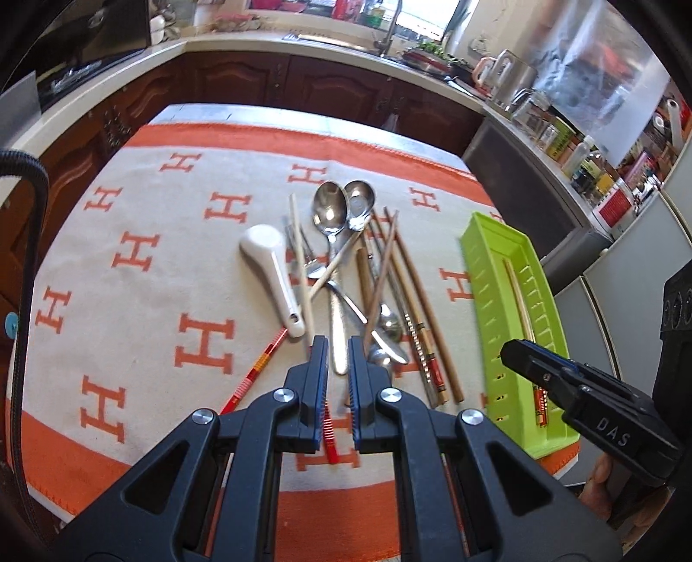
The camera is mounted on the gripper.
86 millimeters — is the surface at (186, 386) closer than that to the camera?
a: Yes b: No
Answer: b
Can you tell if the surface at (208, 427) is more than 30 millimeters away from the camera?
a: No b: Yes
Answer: b
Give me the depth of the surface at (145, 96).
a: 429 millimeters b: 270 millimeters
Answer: a
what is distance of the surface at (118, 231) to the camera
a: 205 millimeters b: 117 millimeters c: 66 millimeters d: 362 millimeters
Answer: a
